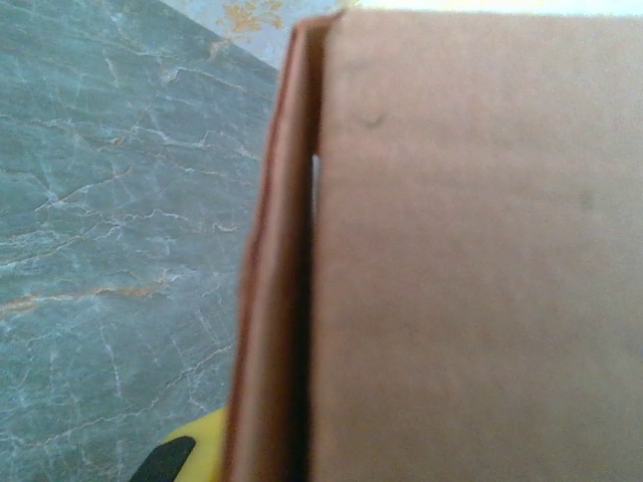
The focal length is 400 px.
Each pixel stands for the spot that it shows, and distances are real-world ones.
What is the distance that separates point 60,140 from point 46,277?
76mm

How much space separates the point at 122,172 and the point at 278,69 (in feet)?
0.71

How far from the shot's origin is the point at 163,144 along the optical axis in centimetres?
23.9

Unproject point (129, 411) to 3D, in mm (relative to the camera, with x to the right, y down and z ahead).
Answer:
(-75, 68, 158)

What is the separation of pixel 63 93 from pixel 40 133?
0.108 feet

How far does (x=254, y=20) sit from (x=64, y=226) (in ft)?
0.81

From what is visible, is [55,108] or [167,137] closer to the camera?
[55,108]

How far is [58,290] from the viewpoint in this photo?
0.535 feet

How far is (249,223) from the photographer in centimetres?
25.2

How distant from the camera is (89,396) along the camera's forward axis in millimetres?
152

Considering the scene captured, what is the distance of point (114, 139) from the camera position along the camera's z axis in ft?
0.71

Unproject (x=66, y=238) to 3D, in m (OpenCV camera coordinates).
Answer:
(-0.112, -0.002, 0.175)

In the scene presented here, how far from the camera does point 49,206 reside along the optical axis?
0.18m

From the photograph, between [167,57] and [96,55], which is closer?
[96,55]

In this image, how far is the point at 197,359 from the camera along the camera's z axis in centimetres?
18.6

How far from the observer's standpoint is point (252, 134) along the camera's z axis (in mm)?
300

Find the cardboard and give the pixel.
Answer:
(472, 262)

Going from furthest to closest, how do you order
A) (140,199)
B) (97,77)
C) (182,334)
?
(97,77) > (140,199) > (182,334)
